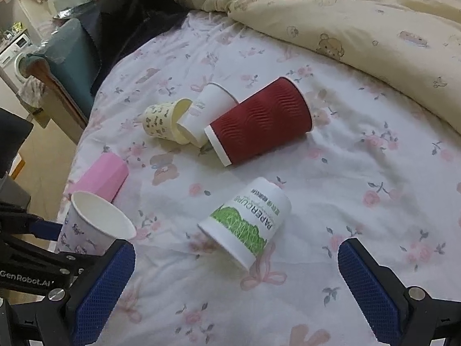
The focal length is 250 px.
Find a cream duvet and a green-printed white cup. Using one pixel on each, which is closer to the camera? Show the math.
Cream duvet: pixel (410, 21), depth ≈ 32.5 cm
Green-printed white cup: pixel (246, 221), depth ≈ 22.8 cm
Compare the depths: 22.8 < 32.5
Closer to the camera: green-printed white cup
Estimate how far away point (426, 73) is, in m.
0.256
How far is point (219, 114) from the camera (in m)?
0.342
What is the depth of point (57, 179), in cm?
120.2
